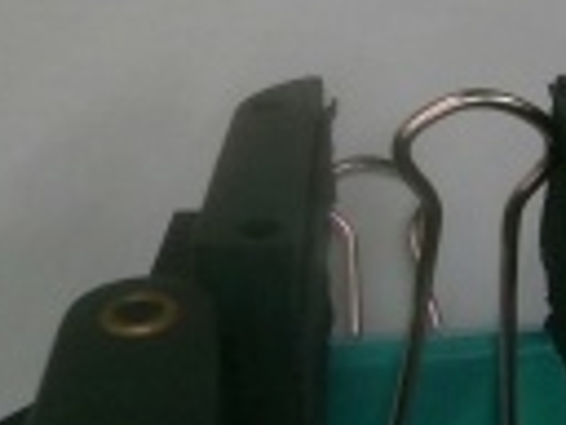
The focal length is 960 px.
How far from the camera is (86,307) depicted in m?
0.072

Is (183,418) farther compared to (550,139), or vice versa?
(550,139)

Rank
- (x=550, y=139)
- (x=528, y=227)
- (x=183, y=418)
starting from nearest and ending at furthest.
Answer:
(x=183, y=418) → (x=550, y=139) → (x=528, y=227)

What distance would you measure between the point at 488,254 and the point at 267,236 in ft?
0.231

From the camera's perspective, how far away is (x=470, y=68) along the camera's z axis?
15.4cm

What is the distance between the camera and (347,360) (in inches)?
4.49

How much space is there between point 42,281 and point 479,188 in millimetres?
64

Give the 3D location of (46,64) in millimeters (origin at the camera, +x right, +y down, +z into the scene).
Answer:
(-34, -22, 141)

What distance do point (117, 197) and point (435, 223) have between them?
0.044 meters

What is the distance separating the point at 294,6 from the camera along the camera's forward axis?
6.03 inches

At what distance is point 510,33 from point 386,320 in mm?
57

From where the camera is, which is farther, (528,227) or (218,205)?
(528,227)

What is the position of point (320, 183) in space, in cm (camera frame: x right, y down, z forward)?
(0.4, -0.3, 8.9)

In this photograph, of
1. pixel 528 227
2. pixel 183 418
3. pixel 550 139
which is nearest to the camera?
pixel 183 418

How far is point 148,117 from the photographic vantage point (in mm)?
140

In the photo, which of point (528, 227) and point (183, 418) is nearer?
point (183, 418)

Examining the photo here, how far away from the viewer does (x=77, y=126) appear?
0.138 m

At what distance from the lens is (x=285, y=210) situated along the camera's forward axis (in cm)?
7.9

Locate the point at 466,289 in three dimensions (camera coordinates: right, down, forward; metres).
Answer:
(0.026, 0.011, 0.137)

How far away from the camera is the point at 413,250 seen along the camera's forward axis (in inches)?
5.39

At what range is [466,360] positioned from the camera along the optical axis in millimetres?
114

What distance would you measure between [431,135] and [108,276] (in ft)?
0.174

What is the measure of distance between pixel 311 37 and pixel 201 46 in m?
0.018
